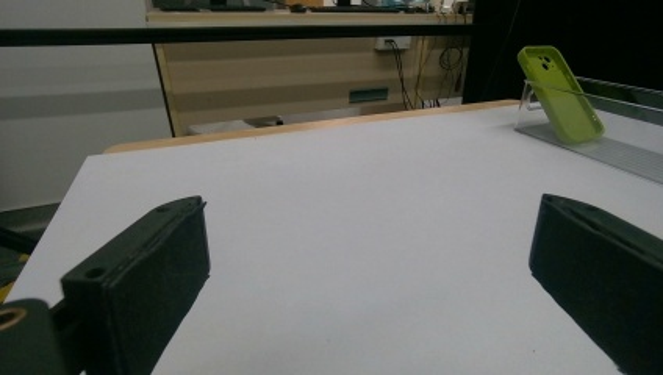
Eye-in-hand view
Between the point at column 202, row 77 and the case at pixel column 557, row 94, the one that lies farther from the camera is the point at column 202, row 77.
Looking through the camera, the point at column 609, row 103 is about 38.3 cm away.
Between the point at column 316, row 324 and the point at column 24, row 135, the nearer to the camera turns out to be the point at column 316, row 324.
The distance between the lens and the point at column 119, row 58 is 120.9 cm.
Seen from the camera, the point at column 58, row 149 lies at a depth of 125.7 cm.
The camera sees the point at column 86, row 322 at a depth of 5.6 cm.
